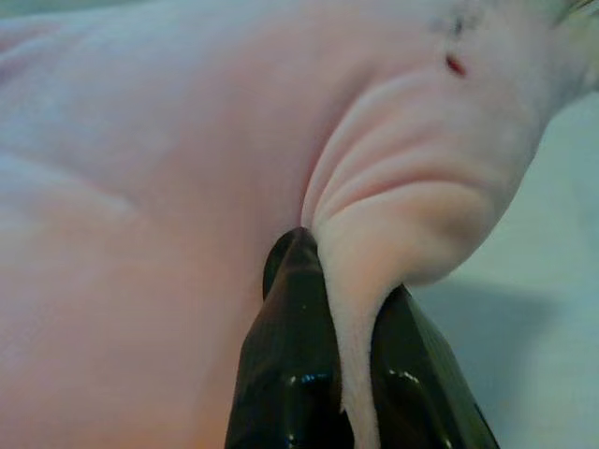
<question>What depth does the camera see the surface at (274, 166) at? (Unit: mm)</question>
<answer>104 mm</answer>
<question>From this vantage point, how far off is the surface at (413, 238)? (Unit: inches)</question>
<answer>3 in</answer>
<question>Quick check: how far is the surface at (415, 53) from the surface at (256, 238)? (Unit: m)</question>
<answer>0.07 m</answer>
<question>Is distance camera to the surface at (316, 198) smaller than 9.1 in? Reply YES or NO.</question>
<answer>YES</answer>
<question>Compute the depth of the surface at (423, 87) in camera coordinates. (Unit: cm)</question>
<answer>10 cm</answer>
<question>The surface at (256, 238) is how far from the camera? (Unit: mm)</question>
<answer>101 mm</answer>
